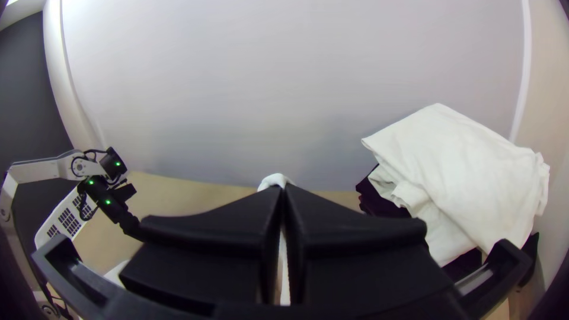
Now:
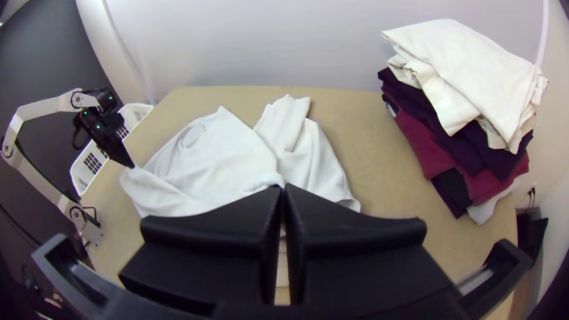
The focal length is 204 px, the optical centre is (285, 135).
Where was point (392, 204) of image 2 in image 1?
out of view
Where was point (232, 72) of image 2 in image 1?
[191, 165]
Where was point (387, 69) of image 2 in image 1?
[368, 182]
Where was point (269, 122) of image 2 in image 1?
hidden
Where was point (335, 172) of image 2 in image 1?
hidden
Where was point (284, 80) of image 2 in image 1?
[247, 177]
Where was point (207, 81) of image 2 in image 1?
[166, 170]
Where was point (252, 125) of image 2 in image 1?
hidden
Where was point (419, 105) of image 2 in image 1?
hidden
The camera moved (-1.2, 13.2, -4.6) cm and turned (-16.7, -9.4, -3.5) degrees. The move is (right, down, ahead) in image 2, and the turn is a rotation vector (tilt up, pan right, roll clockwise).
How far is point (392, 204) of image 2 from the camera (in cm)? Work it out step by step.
Match in image 1: out of view, so can't triangulate
Depth by eye ≈ 29.0 cm
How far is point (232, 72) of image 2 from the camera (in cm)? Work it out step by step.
Match in image 1: (191, 165)
Lens distortion: too large to triangulate
Depth by eye ≈ 74.1 cm
